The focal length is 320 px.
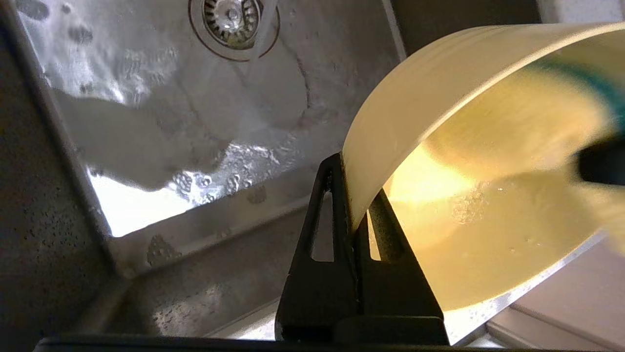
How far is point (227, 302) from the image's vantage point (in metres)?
0.268

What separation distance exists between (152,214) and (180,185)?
0.161 ft

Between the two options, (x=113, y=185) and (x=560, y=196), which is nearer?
(x=560, y=196)

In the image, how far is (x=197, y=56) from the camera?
415mm

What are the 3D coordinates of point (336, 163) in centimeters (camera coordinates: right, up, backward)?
(0.8, 0.7, -12.7)

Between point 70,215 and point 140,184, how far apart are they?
8.5 cm

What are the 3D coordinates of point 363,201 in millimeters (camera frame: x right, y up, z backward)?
(15, -7, -98)

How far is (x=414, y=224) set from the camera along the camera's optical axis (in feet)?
0.566

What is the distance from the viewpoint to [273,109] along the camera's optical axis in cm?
45.7

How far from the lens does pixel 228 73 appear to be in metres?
0.432

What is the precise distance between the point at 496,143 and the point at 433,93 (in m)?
0.083

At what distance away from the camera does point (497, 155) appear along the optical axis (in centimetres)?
16.0

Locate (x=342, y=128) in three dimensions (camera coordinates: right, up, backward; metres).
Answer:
(0.041, 0.081, -0.501)

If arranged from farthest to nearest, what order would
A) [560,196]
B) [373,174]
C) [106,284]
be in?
[106,284]
[560,196]
[373,174]

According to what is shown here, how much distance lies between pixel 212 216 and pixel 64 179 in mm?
163

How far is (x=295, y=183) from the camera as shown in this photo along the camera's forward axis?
47.3 centimetres

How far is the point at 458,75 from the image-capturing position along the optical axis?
92 millimetres

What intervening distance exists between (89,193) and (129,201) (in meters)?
0.042

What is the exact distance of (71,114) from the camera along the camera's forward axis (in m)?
0.366

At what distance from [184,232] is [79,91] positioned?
204 mm

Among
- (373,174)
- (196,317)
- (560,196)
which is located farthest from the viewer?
(196,317)

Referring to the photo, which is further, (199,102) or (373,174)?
(199,102)

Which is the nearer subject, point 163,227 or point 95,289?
point 95,289
